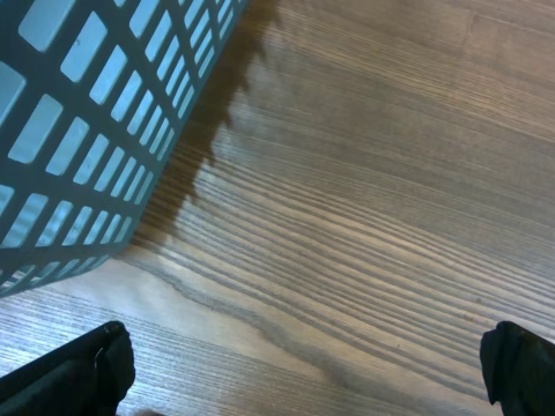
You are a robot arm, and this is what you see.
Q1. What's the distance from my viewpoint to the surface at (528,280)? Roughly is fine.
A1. About 31 centimetres from the camera.

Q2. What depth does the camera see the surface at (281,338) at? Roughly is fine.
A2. 31 centimetres from the camera.

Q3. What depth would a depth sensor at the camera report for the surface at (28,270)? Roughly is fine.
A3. Approximately 19 centimetres.

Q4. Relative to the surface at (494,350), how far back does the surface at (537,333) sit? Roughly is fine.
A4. Estimated 21 centimetres.

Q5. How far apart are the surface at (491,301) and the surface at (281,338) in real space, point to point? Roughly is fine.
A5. About 18 centimetres.

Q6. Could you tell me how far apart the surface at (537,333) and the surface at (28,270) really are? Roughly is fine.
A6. That's roughly 37 centimetres.

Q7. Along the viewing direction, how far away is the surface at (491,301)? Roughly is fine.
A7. Somewhere near 31 centimetres.

